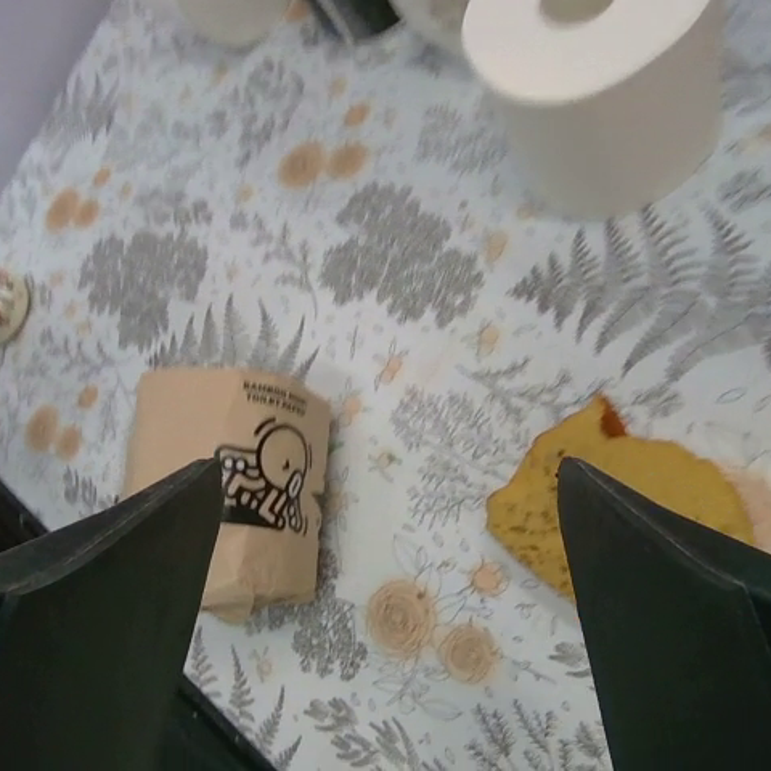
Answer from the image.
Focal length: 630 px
The TCP must translate sideways to align with the plain white paper-towel roll at pixel (606, 87), by 9 cm right.
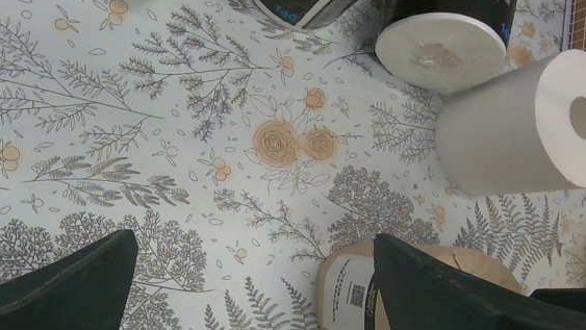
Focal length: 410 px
The TCP must translate sideways to align with the plain white paper-towel roll at pixel (518, 132), by 20 cm right.
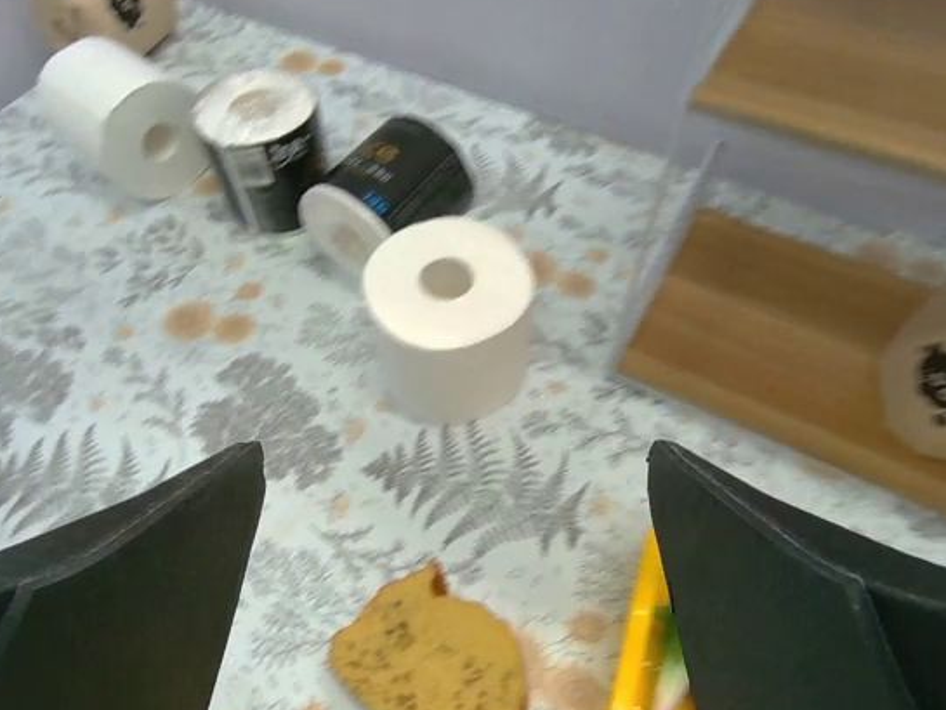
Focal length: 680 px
The TCP must translate sideways to align with the bottom board at pixel (766, 328), by 23 cm right.
